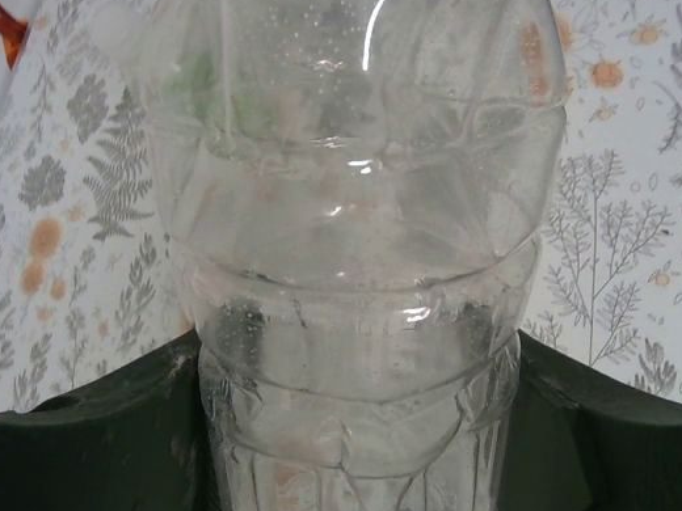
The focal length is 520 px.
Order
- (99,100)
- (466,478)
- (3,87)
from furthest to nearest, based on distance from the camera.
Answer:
(3,87) > (99,100) > (466,478)

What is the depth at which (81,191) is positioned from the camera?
1.664ft

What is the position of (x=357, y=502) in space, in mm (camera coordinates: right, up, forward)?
(3, -48, 100)

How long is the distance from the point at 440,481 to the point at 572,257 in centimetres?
27.4

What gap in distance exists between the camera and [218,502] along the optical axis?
106mm

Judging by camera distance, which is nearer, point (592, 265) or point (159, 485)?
point (159, 485)

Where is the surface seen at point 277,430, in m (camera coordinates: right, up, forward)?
(-0.012, -0.034, 0.101)

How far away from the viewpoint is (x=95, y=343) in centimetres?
46.6

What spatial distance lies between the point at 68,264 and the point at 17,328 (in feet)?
0.269

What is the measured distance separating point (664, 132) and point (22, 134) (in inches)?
23.72

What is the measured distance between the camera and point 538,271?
0.341 metres

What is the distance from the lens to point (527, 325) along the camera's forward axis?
1.109ft

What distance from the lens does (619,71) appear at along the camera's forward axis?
34.7 centimetres

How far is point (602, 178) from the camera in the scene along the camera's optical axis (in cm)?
33.8

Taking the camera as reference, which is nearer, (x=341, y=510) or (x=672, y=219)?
(x=341, y=510)

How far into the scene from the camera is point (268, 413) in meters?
0.102

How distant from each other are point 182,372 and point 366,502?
43mm
